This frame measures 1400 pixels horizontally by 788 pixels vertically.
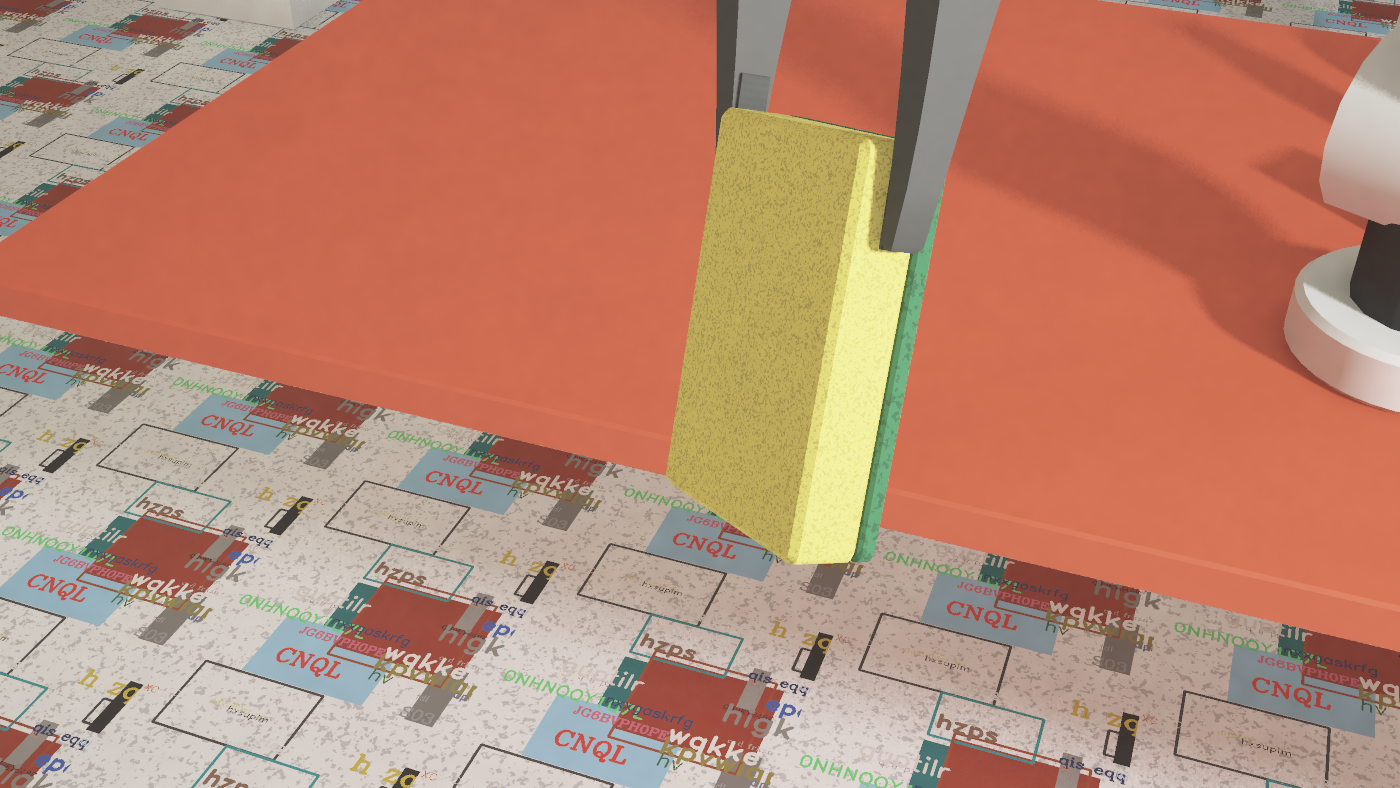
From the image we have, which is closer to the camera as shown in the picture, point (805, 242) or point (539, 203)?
point (805, 242)

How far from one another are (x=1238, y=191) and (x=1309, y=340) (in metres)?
0.215

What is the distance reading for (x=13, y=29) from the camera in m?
3.048

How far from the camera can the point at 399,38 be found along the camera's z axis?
123.7 cm

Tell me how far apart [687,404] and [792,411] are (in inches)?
2.19

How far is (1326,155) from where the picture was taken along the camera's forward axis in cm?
80.5

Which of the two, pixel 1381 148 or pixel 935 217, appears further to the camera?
pixel 1381 148

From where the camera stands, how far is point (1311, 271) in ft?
2.883

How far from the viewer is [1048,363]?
0.863m

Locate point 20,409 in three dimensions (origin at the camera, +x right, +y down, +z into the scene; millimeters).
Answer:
(-890, 20, 2008)

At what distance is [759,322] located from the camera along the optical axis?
0.417 m

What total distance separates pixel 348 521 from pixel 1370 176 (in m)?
1.314

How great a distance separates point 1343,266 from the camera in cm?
88.4

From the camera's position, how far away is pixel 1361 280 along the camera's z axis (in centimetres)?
84.3

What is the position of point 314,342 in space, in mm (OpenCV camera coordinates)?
(-220, -29, 876)

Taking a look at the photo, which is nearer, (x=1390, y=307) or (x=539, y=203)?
(x=1390, y=307)

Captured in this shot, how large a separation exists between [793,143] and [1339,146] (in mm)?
503
